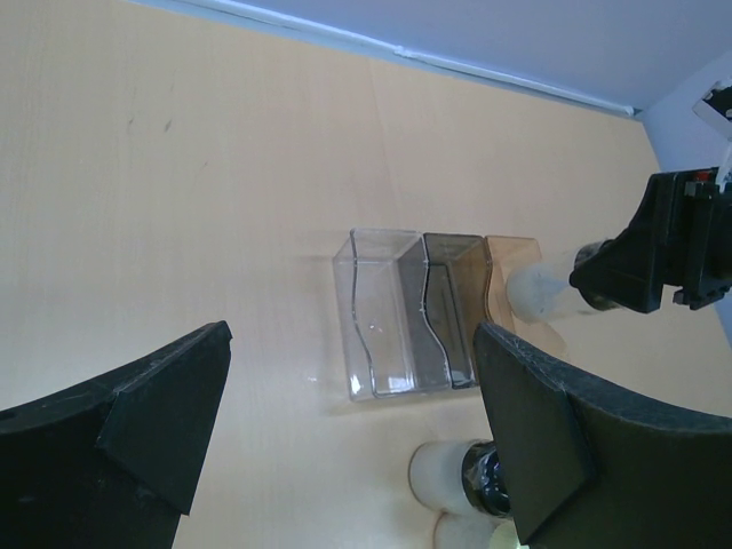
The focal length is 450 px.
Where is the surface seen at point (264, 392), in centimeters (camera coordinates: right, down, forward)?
(-9.5, 10.2, 40.7)

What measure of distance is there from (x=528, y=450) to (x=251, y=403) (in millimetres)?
336

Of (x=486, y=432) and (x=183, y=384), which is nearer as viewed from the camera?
(x=183, y=384)

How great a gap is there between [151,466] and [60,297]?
0.339m

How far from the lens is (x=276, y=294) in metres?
0.442

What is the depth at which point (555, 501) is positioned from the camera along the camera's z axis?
88 millimetres

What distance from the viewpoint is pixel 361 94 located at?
579 millimetres

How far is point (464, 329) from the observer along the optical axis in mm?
520

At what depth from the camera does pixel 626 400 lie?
8.1 centimetres

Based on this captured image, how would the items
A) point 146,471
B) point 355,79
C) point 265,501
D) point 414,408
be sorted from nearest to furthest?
point 146,471, point 265,501, point 414,408, point 355,79

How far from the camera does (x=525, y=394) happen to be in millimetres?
104

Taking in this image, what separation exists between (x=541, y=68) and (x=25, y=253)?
75.3 cm

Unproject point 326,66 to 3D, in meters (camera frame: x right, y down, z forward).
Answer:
(-0.055, -0.274, 0.570)

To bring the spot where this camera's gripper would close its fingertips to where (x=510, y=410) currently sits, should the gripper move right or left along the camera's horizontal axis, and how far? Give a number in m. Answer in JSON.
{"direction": "right", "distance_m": 0.042}

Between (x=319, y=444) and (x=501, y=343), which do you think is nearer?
(x=501, y=343)

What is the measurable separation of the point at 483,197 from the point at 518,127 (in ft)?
0.557

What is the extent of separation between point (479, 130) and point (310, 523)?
1.798 feet

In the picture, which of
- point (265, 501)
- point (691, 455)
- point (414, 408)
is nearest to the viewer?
point (691, 455)

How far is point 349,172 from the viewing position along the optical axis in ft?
1.736

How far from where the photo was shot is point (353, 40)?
2.007 ft

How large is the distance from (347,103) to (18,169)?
1.159 ft

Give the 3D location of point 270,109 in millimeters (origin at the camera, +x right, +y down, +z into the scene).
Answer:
(-114, -197, 512)

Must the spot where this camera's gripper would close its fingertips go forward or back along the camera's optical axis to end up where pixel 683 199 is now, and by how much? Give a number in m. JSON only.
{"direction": "forward", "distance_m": 0.153}

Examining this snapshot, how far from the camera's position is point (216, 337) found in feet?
0.455

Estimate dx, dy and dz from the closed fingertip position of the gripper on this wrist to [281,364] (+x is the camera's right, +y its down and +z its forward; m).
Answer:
(-0.076, 0.062, 0.272)

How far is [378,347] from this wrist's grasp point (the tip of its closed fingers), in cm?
32.4
